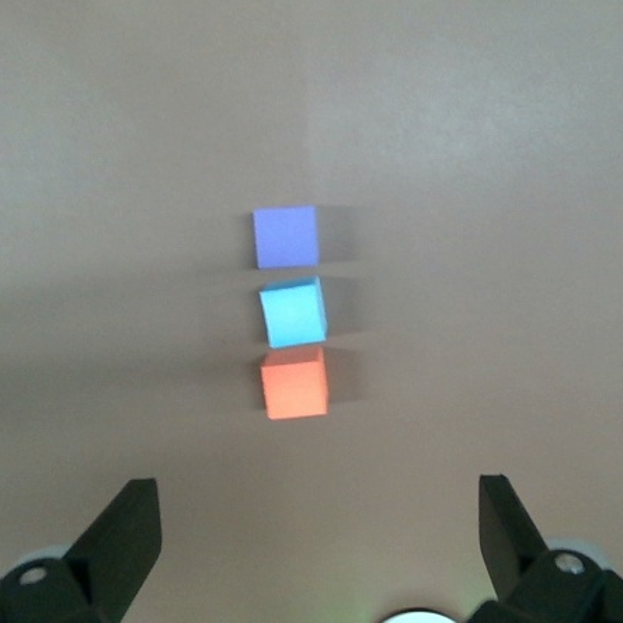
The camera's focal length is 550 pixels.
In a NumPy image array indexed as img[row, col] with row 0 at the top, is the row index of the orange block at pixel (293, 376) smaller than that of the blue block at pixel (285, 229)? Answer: no
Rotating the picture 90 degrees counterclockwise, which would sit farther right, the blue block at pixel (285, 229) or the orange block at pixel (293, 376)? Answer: the orange block
